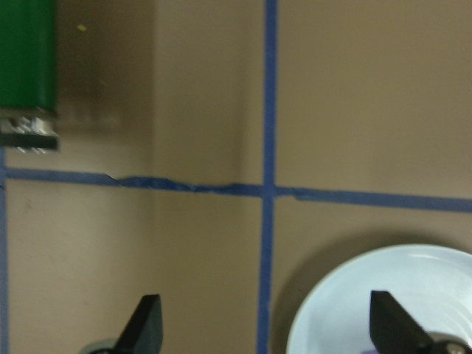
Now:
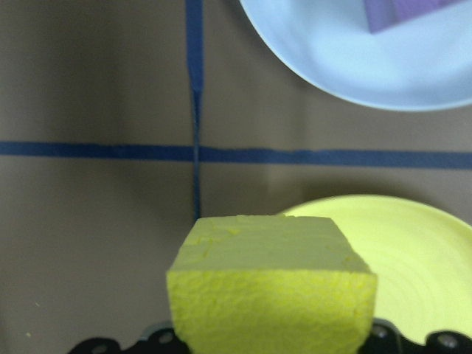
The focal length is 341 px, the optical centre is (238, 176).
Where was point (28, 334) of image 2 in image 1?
out of view
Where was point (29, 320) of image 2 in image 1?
out of view
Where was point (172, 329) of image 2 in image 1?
on the gripper
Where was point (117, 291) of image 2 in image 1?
out of view
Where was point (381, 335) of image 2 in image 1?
on the gripper
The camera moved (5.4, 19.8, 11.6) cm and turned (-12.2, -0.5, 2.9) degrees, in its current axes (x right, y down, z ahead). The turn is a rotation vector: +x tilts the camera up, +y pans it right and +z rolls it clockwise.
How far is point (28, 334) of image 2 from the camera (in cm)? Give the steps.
In image 1: out of view, so can't triangulate
Depth by eye ≈ 29.0 cm
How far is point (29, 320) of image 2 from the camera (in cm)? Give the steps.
In image 1: out of view, so can't triangulate
Depth by eye ≈ 28.6 cm
